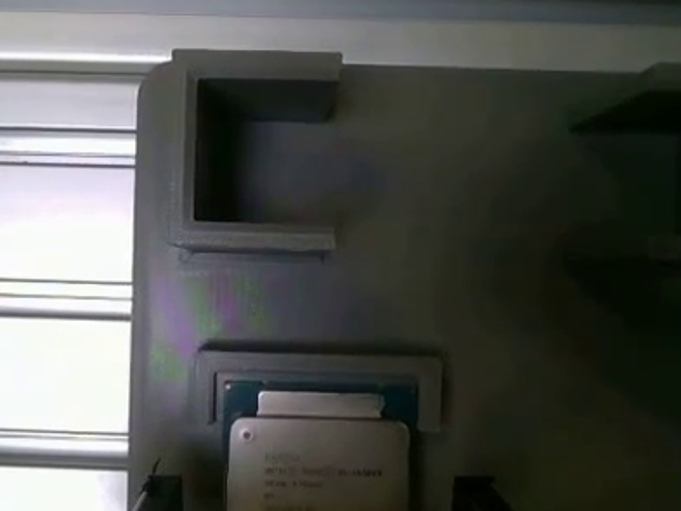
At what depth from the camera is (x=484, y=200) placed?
17.6 centimetres

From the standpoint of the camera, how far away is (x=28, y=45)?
17.1 centimetres

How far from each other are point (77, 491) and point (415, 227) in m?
0.111

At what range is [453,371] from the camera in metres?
0.174

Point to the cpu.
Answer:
(319, 496)

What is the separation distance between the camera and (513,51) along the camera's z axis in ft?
0.596

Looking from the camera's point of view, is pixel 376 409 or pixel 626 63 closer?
pixel 376 409

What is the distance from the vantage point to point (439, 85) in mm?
176

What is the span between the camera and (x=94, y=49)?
173 millimetres

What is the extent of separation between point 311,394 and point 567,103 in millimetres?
96

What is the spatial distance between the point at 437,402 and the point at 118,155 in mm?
101

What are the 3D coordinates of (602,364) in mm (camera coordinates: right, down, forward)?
(65, 28, 178)

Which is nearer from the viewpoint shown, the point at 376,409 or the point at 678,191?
the point at 376,409

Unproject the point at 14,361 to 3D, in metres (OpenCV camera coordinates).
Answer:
(-0.085, 0.028, 0.170)

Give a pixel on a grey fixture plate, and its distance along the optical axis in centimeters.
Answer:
[489, 298], 17.5 centimeters

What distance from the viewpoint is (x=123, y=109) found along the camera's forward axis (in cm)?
17.3

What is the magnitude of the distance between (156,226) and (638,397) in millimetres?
128

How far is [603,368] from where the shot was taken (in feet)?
0.584
